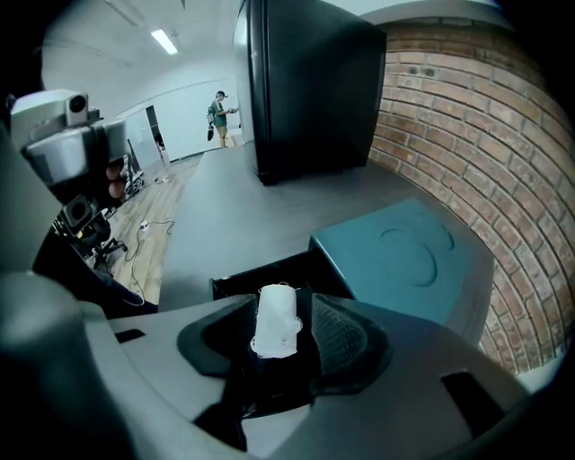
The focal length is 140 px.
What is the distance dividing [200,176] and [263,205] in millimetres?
333

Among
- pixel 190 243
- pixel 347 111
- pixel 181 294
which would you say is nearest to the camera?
pixel 181 294

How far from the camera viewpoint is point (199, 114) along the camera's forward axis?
2542mm

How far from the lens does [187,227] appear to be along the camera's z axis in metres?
0.255

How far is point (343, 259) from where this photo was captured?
12.3 cm

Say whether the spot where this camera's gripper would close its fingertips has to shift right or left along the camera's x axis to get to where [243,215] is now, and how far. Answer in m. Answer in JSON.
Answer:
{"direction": "left", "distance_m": 0.080}

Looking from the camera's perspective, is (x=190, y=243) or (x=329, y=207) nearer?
(x=190, y=243)

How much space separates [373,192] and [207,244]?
43.6cm

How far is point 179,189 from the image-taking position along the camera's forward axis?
1.898 m

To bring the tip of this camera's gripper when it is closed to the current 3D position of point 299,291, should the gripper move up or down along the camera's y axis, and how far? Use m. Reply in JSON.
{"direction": "down", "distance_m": 0.034}

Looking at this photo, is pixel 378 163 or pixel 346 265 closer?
pixel 346 265

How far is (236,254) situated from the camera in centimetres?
21.1

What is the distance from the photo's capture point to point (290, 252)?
8.41 inches

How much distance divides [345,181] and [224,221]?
364 millimetres

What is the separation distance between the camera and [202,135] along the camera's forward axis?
2.923 meters

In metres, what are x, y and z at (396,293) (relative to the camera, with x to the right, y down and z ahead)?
(0.100, 0.059, 0.094)

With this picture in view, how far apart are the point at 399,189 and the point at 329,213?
32.3 centimetres

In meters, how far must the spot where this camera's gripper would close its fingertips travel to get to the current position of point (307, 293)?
0.083

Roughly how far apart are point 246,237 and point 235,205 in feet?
0.360

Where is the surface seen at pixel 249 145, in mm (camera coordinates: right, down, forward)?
(-105, -241, 359)

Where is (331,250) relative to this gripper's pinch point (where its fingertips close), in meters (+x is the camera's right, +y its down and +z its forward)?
(0.054, -0.030, 0.024)

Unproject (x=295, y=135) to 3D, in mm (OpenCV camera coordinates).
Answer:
(25, -226, 295)

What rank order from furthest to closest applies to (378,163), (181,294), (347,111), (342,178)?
(378,163) > (342,178) > (347,111) > (181,294)

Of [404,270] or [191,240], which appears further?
[191,240]

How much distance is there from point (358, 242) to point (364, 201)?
0.230 meters

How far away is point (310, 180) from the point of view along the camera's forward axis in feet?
1.281

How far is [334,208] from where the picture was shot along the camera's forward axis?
29.3cm
